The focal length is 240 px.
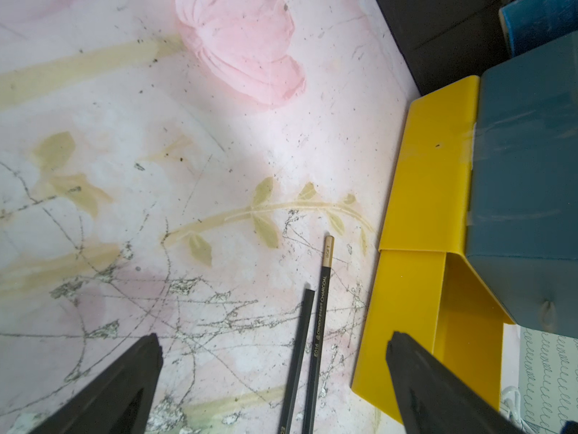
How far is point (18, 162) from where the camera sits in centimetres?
9.7

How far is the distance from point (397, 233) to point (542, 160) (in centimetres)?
11.4

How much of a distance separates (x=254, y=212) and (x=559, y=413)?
2.866 ft

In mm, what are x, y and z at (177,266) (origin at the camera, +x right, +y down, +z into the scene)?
(-64, 26, 136)

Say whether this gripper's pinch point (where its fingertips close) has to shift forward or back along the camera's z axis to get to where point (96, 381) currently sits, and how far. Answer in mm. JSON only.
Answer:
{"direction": "back", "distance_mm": 28}

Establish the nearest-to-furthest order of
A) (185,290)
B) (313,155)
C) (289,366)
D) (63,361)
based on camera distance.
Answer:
(63,361) < (185,290) < (289,366) < (313,155)

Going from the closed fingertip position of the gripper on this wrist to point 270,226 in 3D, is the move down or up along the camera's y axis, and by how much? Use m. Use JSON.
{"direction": "up", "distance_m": 0.042}

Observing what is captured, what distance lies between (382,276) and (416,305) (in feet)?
0.131

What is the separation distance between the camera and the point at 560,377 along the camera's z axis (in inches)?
24.87

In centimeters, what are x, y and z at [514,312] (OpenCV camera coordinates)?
(23.4, 9.3, 26.9)

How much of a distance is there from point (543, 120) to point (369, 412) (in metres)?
0.279

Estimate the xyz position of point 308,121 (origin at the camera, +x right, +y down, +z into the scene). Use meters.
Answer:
(0.016, -0.078, 0.213)

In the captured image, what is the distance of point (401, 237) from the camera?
0.245m

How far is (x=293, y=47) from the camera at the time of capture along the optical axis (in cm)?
20.7

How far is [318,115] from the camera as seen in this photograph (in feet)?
0.728

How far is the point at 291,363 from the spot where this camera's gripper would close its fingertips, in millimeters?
103

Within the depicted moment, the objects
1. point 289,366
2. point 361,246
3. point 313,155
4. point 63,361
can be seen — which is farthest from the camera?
point 361,246

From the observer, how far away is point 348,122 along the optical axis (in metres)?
0.252

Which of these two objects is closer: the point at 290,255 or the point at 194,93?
the point at 194,93

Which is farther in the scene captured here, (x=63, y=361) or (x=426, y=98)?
(x=426, y=98)

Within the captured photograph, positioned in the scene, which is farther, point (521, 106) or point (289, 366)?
point (521, 106)

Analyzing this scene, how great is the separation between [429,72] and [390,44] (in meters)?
0.066

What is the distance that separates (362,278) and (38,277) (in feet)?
0.774

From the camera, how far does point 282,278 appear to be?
184mm

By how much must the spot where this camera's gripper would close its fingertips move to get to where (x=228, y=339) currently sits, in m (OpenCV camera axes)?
(-0.033, 0.024, 0.057)

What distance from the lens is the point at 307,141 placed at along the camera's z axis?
0.212 meters

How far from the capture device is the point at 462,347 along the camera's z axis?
0.328 meters
